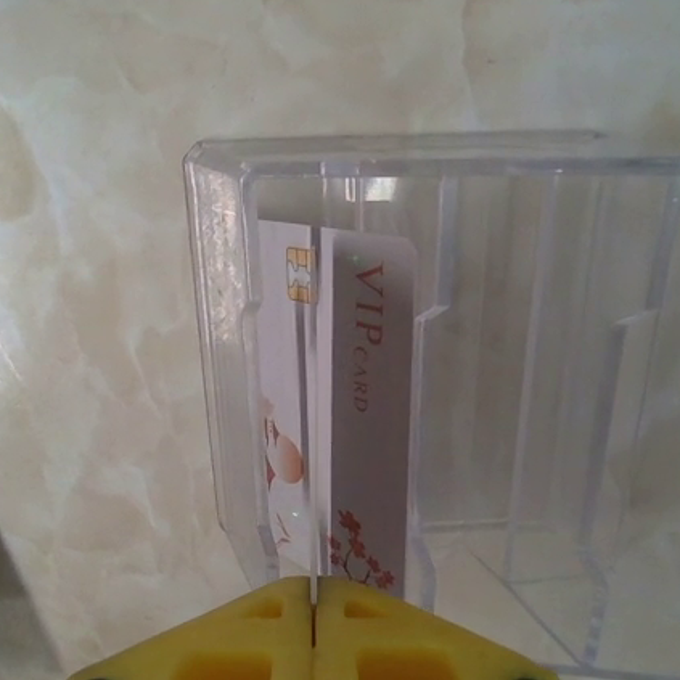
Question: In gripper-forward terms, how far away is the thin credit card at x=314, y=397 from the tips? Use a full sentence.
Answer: To be level with the thin credit card at x=314, y=397, the gripper must still advance 5.0 cm.

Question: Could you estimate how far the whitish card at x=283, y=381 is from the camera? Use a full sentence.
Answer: The whitish card at x=283, y=381 is at a depth of 14.1 cm.

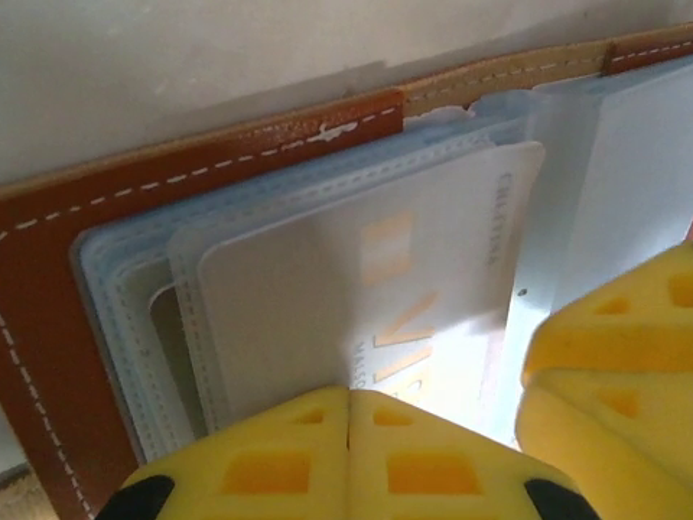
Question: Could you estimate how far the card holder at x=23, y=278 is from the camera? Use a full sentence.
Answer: The card holder at x=23, y=278 is at a depth of 5.8 cm.

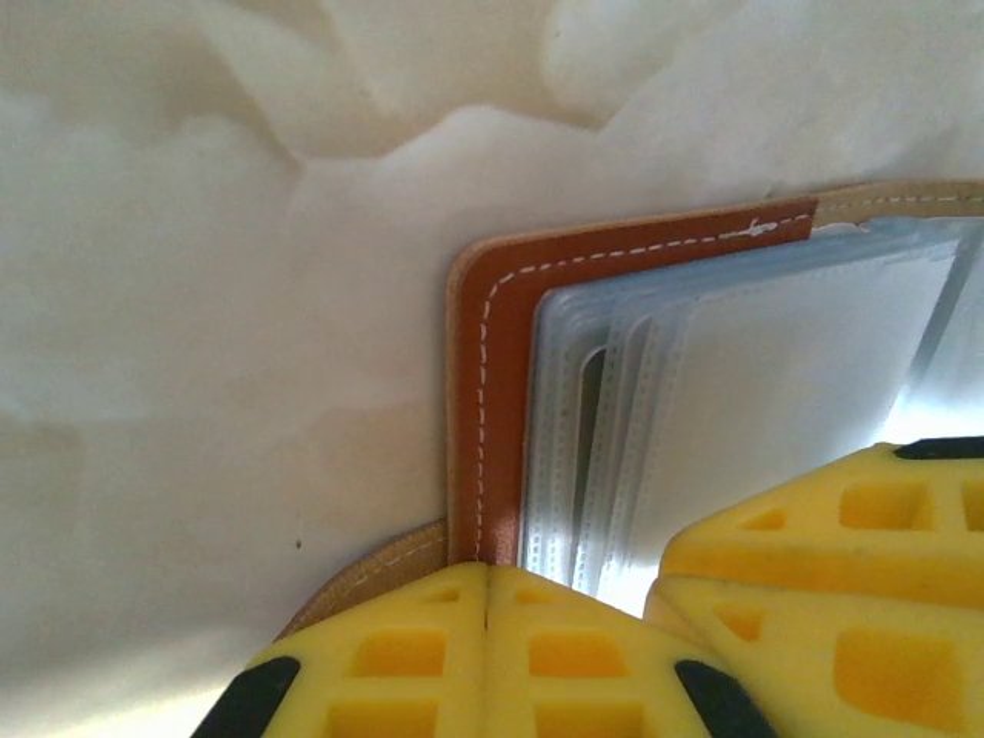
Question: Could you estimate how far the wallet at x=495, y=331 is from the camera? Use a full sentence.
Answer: The wallet at x=495, y=331 is at a depth of 7.2 cm.

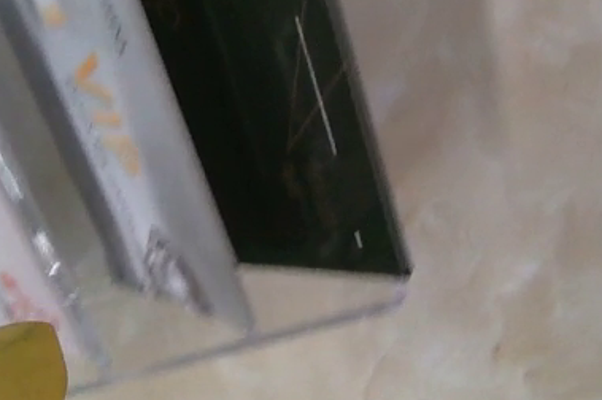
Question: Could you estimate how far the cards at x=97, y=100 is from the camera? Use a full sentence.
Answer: The cards at x=97, y=100 is at a depth of 12.8 cm.

